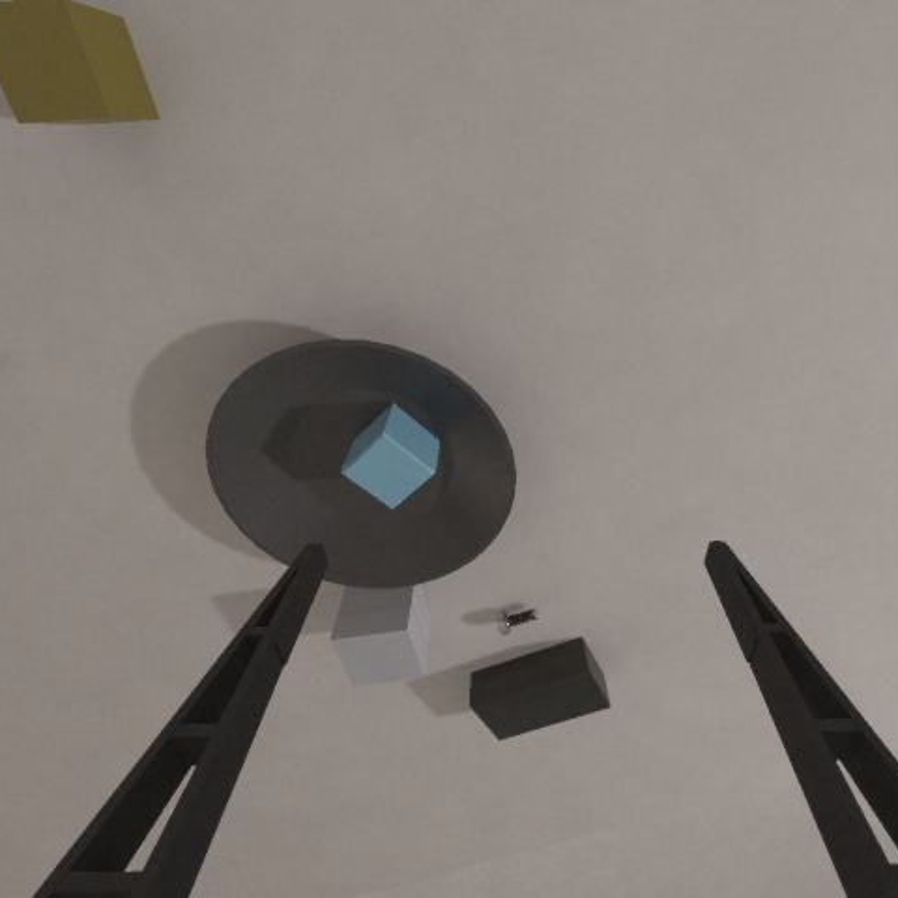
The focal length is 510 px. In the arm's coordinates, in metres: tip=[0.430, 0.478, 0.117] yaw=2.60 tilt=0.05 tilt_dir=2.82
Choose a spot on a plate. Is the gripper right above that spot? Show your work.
Plate: pixel (309, 436)
Spot straight below the gripper: (501, 357)
Offset right in the image ≈ -0.102 m
Offset up in the image ≈ -0.040 m
Image right, in the arm's axes = (cos(yaw), sin(yaw)) = (cos(2.60), sin(2.60)) = (-0.857, 0.516)
Image up, in the arm's axes = (-sin(yaw), cos(yaw)) = (-0.516, -0.857)
Move = offset right × image right + offset up × image up = -0.102 × (-0.857, 0.516) + (-0.040) × (-0.516, -0.857) = (0.108, -0.018) m
Target = tip + move = (0.430, 0.478) + (0.108, -0.018) = (0.538, 0.460) m
Distance to move = √(0.108² + (-0.018)²) = 0.109 m
Lined up (within 0.02 m)? 0.109 ≥ 0.02, so no
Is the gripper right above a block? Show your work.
Block: pixel (391, 457)
Spot straight below the gripper: (501, 357)
Offset right in the image ≈ -0.053 m
Offset up in the image ≈ -0.034 m
Image right, in the arm's axes = (cos(yaw), sin(yaw)) = (cos(2.60), sin(2.60)) = (-0.857, 0.516)
Image up, in the arm's axes = (-sin(yaw), cos(yaw)) = (-0.516, -0.857)
Move = offset right × image right + offset up × image up = -0.053 × (-0.857, 0.516) + (-0.034) × (-0.516, -0.857) = (0.063, 0.002) m
Target = tip + move = (0.430, 0.478) + (0.063, 0.002) = (0.493, 0.480) m
Distance to move = √(0.063² + 0.002²) = 0.063 m
Lined up (within 0.02 m)? 0.063 ≥ 0.02, so no
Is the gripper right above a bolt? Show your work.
Bolt: pixel (515, 618)
Spot straight below the gripper: (501, 357)
Offset right in the image ≈ 0.005 m
Offset up in the image ≈ -0.183 m
Image right, in the arm's axes = (cos(yaw), sin(yaw)) = (cos(2.60), sin(2.60)) = (-0.857, 0.516)
Image up, in the arm's axes = (-sin(yaw), cos(yaw)) = (-0.516, -0.857)
Move = offset right × image right + offset up × image up = 0.005 × (-0.857, 0.516) + (-0.183) × (-0.516, -0.857) = (0.090, 0.159) m
Target = tip + move = (0.430, 0.478) + (0.090, 0.159) = (0.520, 0.637) m
Distance to move = √(0.090² + 0.159²) = 0.183 m
Lined up (within 0.02 m)? 0.183 ≥ 0.02, so no
